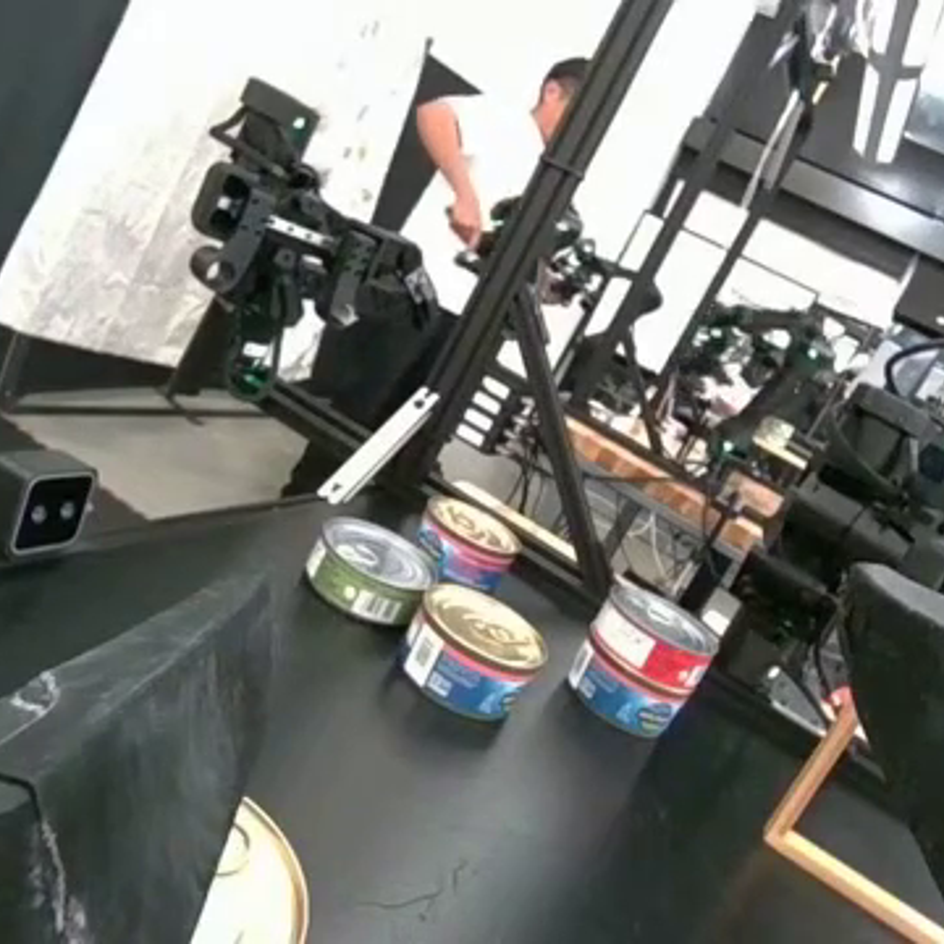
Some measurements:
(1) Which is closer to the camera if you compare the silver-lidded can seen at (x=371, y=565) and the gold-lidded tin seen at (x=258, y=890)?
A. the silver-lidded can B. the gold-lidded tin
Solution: B.
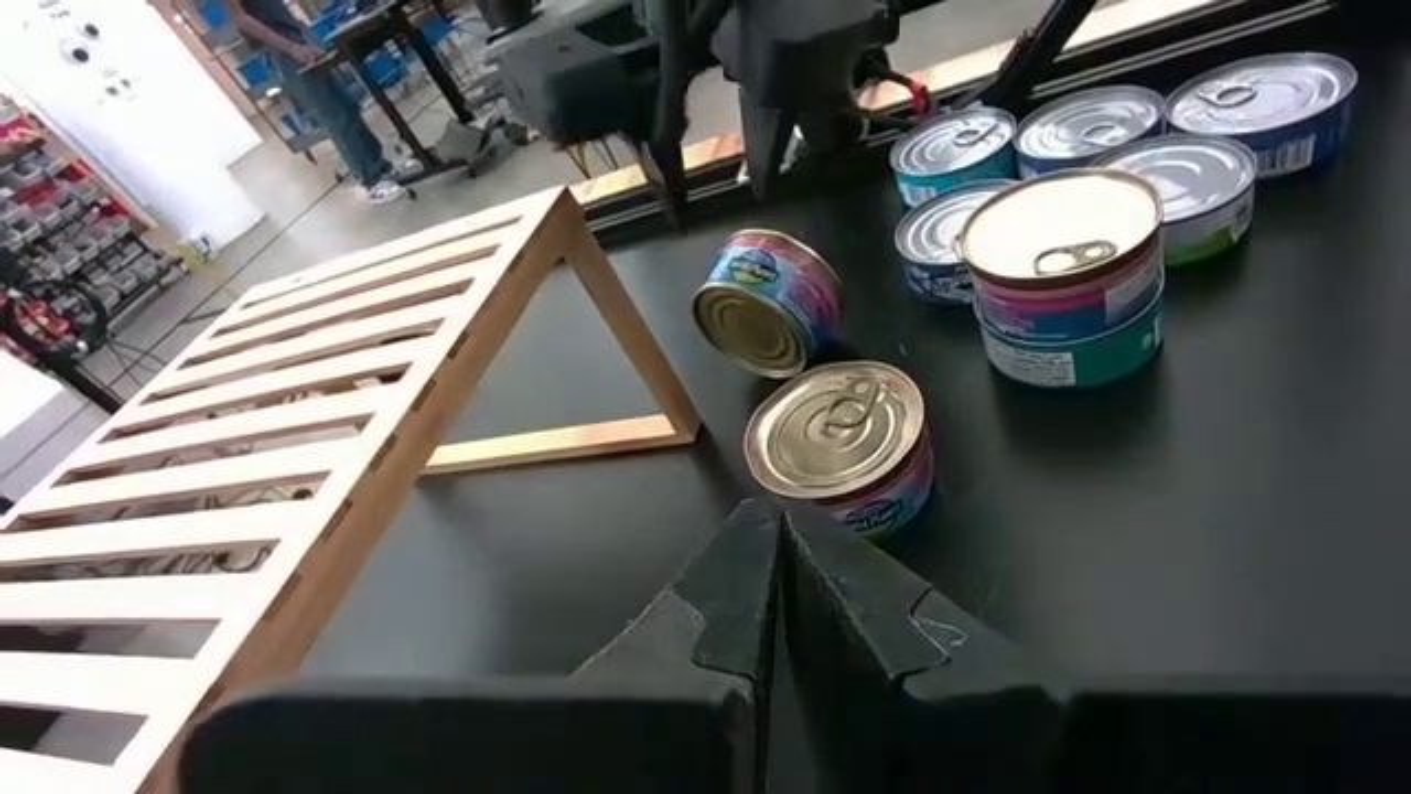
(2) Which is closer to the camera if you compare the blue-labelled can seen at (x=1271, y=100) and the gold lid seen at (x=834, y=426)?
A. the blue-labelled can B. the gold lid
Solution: B.
